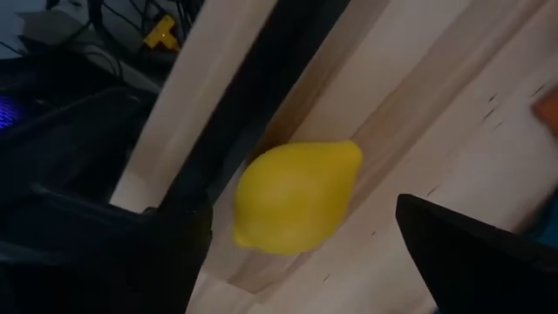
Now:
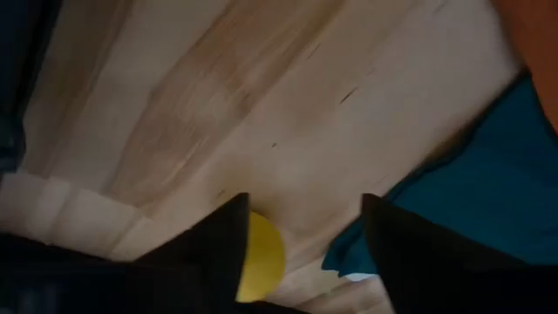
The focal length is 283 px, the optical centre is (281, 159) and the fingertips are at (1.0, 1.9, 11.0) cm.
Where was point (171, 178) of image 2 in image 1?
[286, 267]
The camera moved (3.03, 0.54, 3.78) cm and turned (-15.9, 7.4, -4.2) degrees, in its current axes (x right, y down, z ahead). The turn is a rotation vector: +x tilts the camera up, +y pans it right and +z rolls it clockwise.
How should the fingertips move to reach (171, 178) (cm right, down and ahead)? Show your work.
Match in image 1: (286, 267)
Lens distortion: small
Corrected for the turn = (286, 267) rotated by (15.9, -7.4, 4.2) degrees = (245, 183)
Shift in x = 245 - 171 = 74 px
Pixels from centre = 245 - 281 = -36 px
Depth = (focal length × move right - pixels from centre × move ahead) / shift = (283 × 3.03 - (-36) × 3.78) / 74 = (857.49 - (-136.08)) / 74 = 993.57 / 74 = 13.4 cm
Right of the camera = (x - centre x) × depth / focal length = (171 - 281) × 13.4 / 283 = -5.2 cm
Down from the camera = (y - centre y) × depth / focal length = (178 - 159) × 13.4 / 283 = 0.9 cm
From the fingertips = (right, down, depth) - fingertips = (-5.2, 0.9, 13.4) - (1.0, 1.9, 11.0) = (-6.2, -1.0, 2.4) cm
Between the fingers? no
